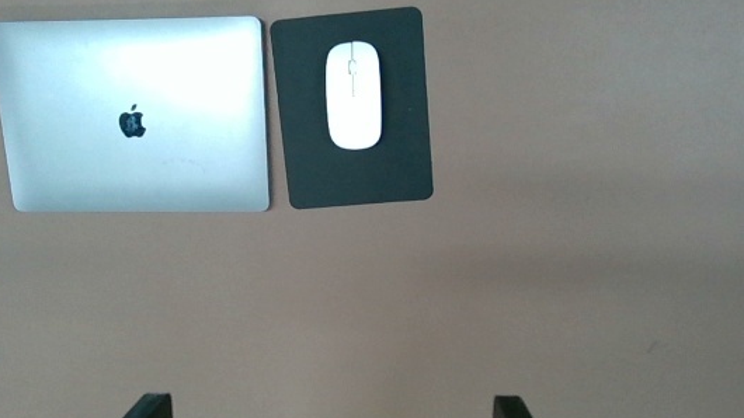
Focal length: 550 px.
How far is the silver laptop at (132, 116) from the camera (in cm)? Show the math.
Actual size ≈ 30.1 cm
Edges: (2, 119), (265, 113)
Size in the image = √((265 - 2)² + (119 - 113)²) = 263 px
Depth = focal length · actual size / size in the image = 550 · 30.1 / 263 = 62.9 cm
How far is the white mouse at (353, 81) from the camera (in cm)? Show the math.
Actual size ≈ 11.5 cm
Edges: (353, 41), (353, 149)
Size in the image = 149 - 41 = 108 px
Depth = focal length · actual size / size in the image = 550 · 11.5 / 108 = 58.6 cm
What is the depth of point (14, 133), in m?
0.613
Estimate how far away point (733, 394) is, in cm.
64.8
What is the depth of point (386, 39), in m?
0.582
